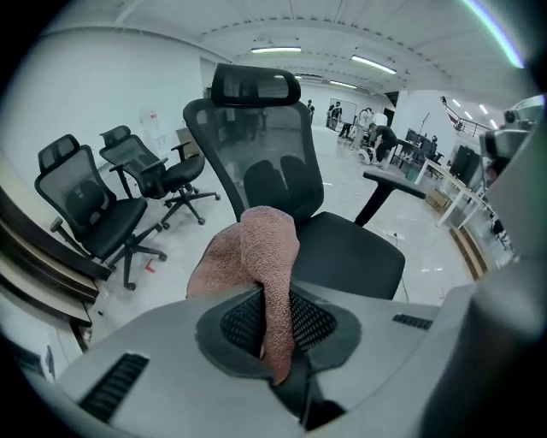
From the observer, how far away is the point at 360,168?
2442 mm

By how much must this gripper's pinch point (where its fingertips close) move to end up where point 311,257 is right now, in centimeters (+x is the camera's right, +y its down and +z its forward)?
(13.1, 9.1, 34.1)

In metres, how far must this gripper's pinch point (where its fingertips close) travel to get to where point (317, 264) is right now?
0.365

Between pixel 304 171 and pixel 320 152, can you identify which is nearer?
pixel 304 171

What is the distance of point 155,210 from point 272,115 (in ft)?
5.556

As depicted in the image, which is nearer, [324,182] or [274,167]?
[274,167]

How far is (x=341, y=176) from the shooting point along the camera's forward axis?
2.030 m

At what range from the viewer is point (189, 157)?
2370 mm

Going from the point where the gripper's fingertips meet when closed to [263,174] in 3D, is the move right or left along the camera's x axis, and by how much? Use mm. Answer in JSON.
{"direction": "left", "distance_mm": 42}

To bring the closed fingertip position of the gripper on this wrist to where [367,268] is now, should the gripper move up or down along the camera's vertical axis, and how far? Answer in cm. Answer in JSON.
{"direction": "down", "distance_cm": 13.0}

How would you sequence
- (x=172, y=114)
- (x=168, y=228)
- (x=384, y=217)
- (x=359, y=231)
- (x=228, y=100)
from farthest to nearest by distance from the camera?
(x=172, y=114)
(x=384, y=217)
(x=168, y=228)
(x=359, y=231)
(x=228, y=100)

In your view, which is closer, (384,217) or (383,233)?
(383,233)

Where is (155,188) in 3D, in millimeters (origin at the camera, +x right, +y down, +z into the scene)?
(-928, -230, 798)

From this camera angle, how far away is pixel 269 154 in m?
0.443

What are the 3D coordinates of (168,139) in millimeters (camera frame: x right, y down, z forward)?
(-1987, -1496, 1818)

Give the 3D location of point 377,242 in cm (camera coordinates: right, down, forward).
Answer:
(44.8, 10.8, 46.4)

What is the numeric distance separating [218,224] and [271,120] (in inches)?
39.13

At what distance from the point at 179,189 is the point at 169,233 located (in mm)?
446

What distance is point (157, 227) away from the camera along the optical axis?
3.307ft

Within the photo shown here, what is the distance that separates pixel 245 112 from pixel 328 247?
58.3 cm

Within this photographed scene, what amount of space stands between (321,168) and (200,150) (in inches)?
96.15

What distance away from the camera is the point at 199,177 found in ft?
6.149

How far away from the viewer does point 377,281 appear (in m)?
0.347

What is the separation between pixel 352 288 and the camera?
0.347 metres

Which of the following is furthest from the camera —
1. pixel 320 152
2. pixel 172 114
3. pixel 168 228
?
pixel 320 152

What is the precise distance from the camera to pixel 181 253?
0.903m

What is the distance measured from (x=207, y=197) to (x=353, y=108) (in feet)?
19.533
